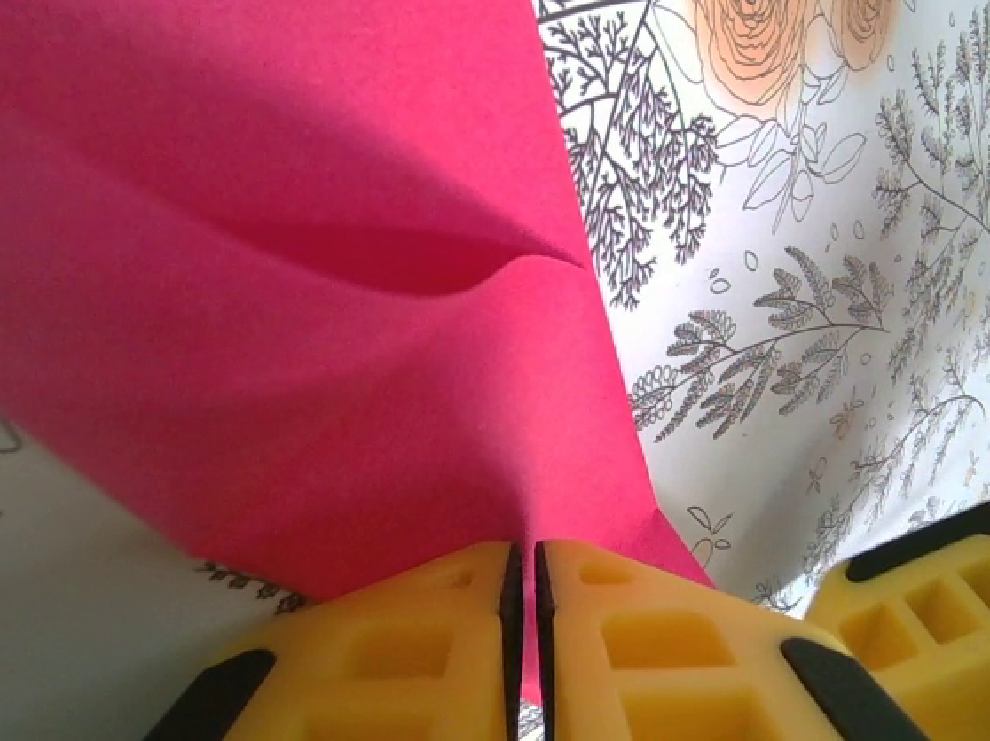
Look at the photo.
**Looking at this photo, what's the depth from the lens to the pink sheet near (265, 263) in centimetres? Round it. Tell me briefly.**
About 6 cm from the camera.

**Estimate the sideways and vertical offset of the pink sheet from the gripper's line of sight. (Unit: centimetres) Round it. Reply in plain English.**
2 cm to the left and 5 cm up in the gripper frame.

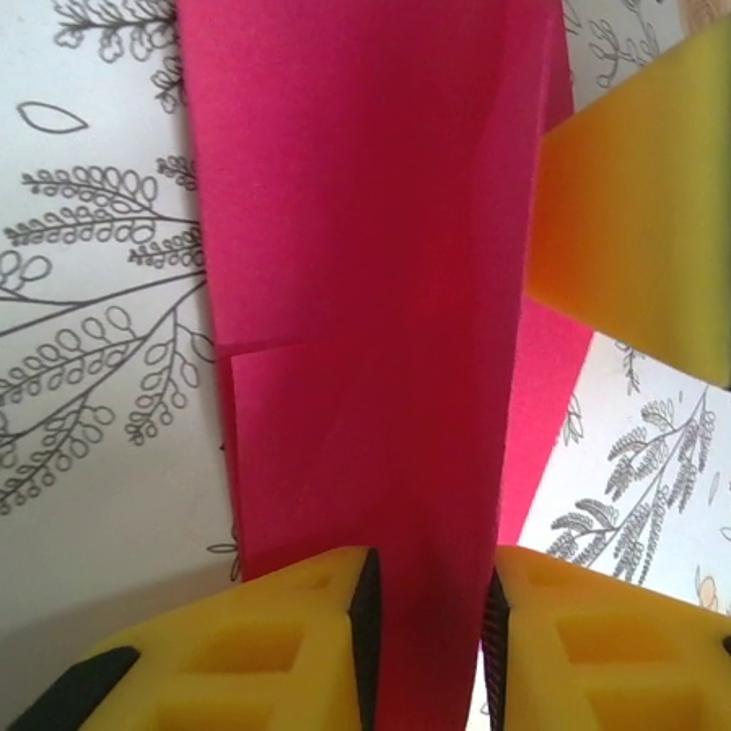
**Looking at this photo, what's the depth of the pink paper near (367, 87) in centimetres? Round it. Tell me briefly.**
About 10 cm from the camera.

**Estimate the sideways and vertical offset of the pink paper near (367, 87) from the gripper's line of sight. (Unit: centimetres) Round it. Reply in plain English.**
1 cm to the left and 6 cm up in the gripper frame.

